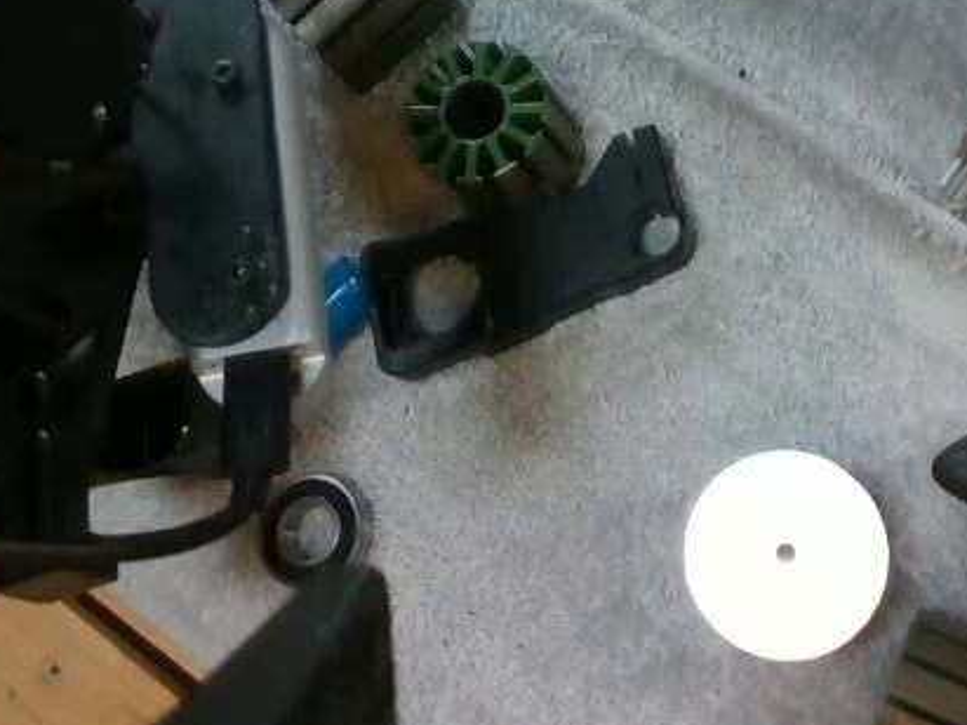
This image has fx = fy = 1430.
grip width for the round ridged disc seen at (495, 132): 3.8 cm
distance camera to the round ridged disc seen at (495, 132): 37.6 cm
